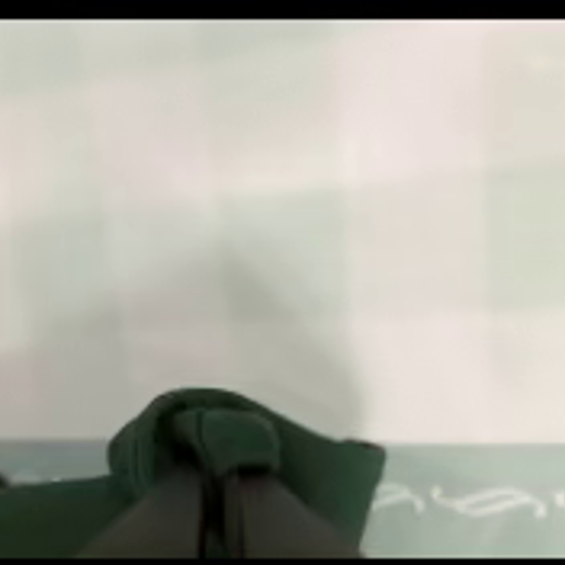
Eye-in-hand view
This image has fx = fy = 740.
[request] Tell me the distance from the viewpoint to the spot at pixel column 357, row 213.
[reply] Approximately 219 millimeters.
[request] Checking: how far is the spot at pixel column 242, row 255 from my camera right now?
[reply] Approximately 232 millimeters.
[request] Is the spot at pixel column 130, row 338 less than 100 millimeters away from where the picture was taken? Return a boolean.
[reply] False
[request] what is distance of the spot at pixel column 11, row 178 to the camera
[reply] Approximately 250 millimeters.
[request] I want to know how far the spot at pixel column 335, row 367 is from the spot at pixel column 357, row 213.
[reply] Approximately 48 millimeters.
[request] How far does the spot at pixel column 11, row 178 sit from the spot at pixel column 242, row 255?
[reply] Approximately 88 millimeters.
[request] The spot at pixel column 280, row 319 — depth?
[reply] Approximately 232 millimeters.
